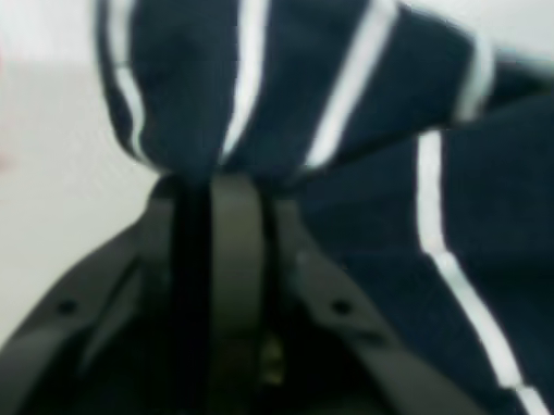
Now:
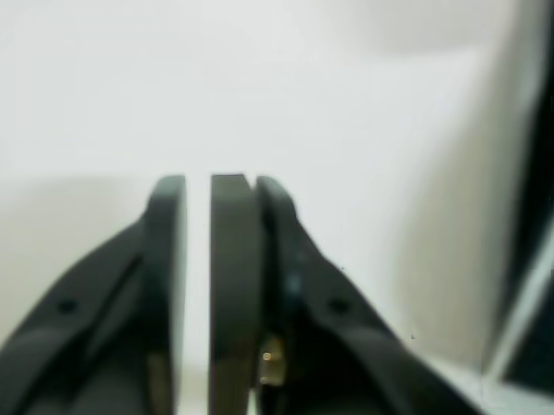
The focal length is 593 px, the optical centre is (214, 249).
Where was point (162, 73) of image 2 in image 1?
out of view
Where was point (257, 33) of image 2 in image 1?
out of view
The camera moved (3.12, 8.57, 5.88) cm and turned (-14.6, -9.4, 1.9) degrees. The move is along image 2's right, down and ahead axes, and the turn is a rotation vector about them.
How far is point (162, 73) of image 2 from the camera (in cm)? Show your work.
Match in image 1: out of view, so can't triangulate
Estimated depth ≈ 16.4 cm
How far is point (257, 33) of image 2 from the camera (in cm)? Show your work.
Match in image 1: out of view, so can't triangulate
Estimated depth ≈ 14.6 cm
